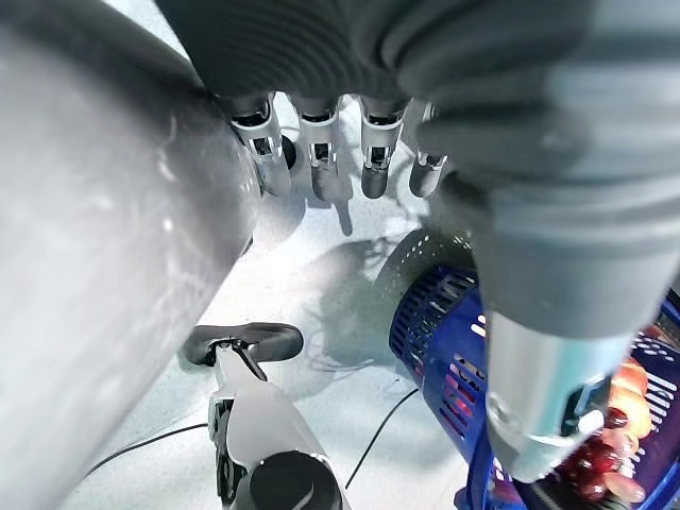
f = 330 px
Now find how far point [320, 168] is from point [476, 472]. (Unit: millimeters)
Approximately 384 millimeters.
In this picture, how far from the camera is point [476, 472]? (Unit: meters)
Maybe 0.377 meters.
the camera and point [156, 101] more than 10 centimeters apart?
no
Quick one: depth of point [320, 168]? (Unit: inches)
The camera is 6.2 inches from point [320, 168].
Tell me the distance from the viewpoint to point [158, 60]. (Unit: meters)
It's roughly 0.078 meters from the lens.
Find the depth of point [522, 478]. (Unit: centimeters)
About 9.3 centimeters from the camera.
